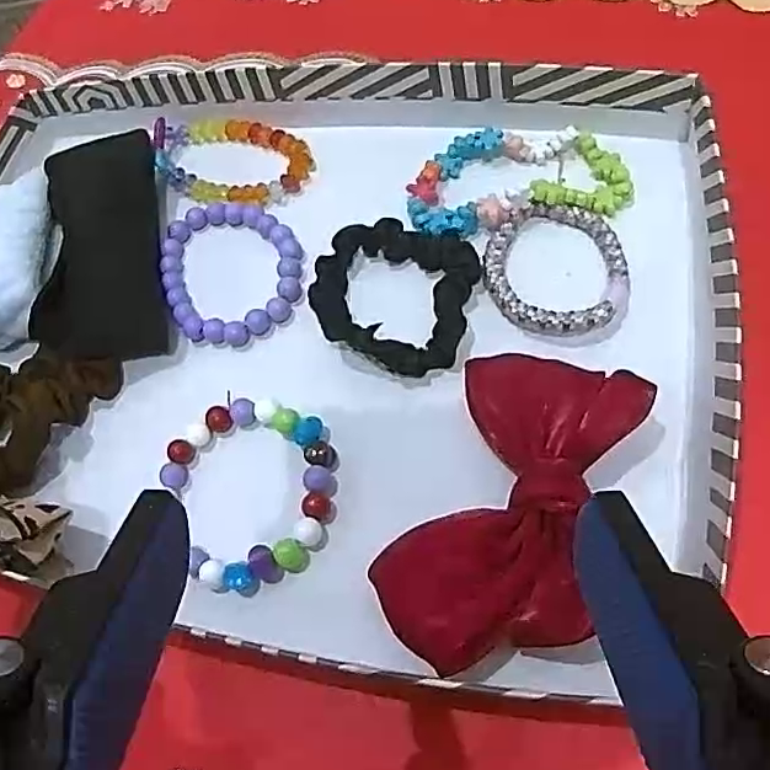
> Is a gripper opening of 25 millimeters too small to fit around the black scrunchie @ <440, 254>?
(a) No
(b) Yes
b
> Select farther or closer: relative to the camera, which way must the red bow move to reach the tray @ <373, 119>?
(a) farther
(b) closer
a
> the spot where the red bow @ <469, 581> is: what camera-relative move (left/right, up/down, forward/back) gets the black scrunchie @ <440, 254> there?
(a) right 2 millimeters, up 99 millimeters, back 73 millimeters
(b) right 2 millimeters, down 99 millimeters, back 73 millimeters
b
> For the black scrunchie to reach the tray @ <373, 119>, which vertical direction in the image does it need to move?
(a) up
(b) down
a
